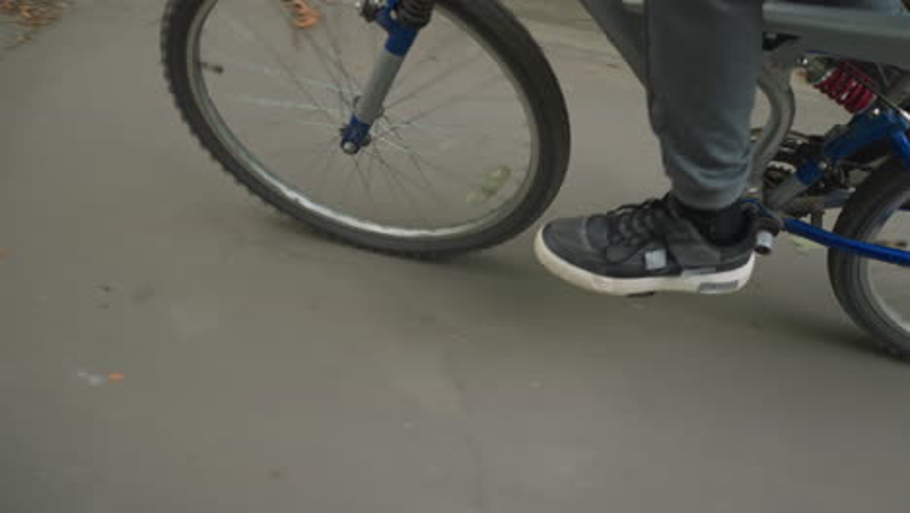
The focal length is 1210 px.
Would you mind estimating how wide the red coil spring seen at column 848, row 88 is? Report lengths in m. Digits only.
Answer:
0.05
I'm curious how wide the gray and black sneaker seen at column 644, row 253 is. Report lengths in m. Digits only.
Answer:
0.12
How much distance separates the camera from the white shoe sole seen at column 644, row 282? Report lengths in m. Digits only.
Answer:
1.58
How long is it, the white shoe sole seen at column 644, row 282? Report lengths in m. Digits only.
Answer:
0.27
